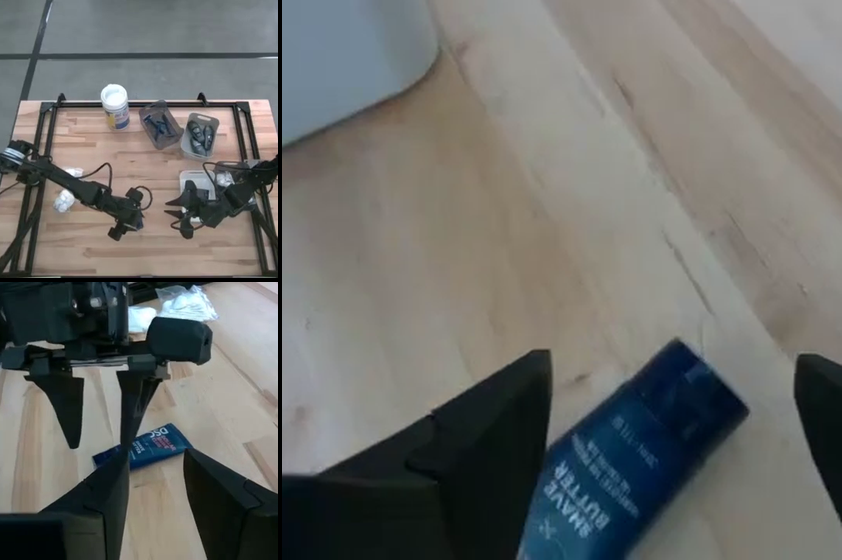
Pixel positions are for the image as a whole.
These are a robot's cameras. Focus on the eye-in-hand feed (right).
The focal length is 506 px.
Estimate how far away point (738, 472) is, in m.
0.142
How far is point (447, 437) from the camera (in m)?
0.067
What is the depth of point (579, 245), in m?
0.174
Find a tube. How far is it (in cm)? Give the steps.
Position in the image: (632, 453)
Opposite edges: (574, 427), (665, 505)
Size in the image = √((665 − 574)² + (505 − 427)²) = 120 px
True size ≈ 3.0 cm
Distance from the camera = focal length × true size / size in the image = 506 × 3.0 / 120 = 12.7 cm
